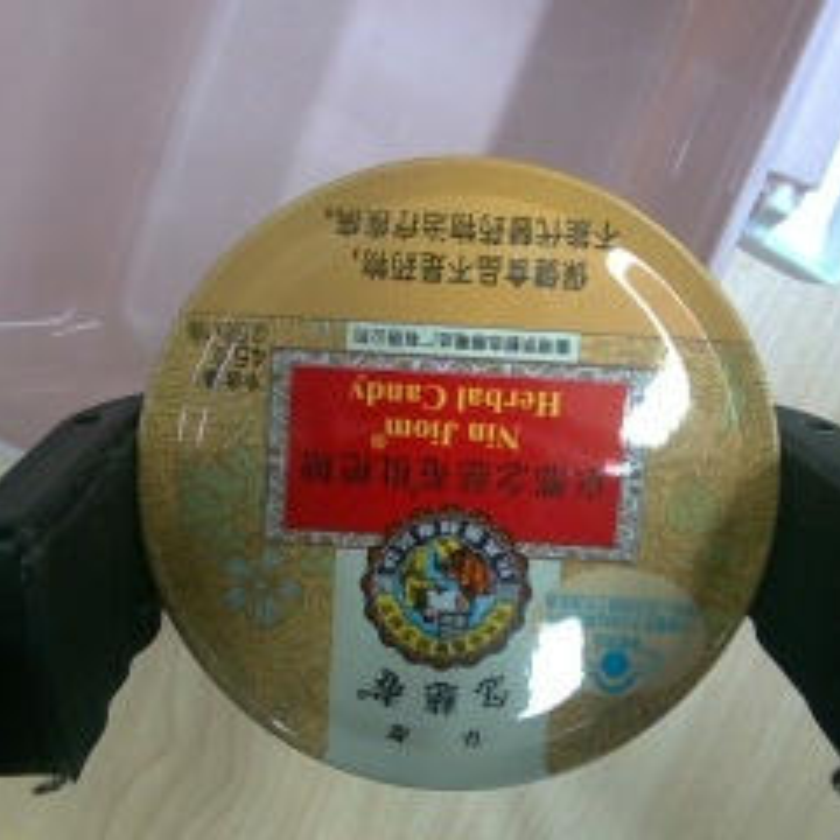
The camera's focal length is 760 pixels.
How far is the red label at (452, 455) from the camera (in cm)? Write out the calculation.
Real span ≈ 3.6 cm
Endpoints: (284, 446), (620, 464)
Span in pixels = √((620 − 284)² + (464 − 446)²) = 336 px
Distance = focal length × real span / span in pixels = 760 × 3.6 / 336 = 8.1 cm
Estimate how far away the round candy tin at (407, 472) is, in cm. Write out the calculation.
Real span ≈ 6.9 cm
Endpoints: (141, 472), (775, 472)
Span in pixels = 775 − 141 = 634 px
Distance = focal length × real span / span in pixels = 760 × 6.9 / 634 = 8.3 cm
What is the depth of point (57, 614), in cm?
6.8
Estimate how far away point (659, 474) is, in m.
0.08
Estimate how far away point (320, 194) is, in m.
0.08
